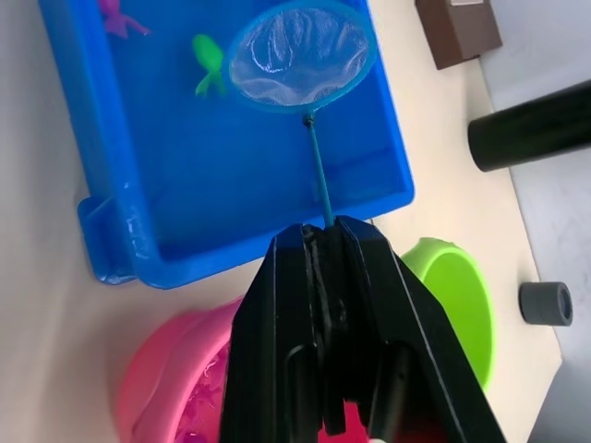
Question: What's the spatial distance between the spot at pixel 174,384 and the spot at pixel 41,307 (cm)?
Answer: 8.7

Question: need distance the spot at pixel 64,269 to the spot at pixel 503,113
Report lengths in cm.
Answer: 54.0

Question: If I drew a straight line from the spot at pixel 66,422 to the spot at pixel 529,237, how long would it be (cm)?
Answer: 66.6

